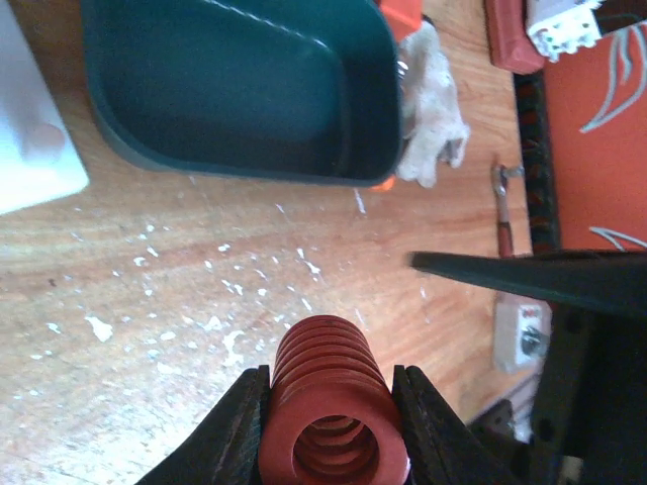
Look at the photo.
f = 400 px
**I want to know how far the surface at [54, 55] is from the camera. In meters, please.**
0.242 meters

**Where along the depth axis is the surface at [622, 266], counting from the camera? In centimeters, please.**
9.5 centimeters

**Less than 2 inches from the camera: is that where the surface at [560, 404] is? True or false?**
False

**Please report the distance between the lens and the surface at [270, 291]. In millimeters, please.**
334 millimeters

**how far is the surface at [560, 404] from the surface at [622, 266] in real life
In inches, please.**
2.6 inches

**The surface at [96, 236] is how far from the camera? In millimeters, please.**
253 millimeters

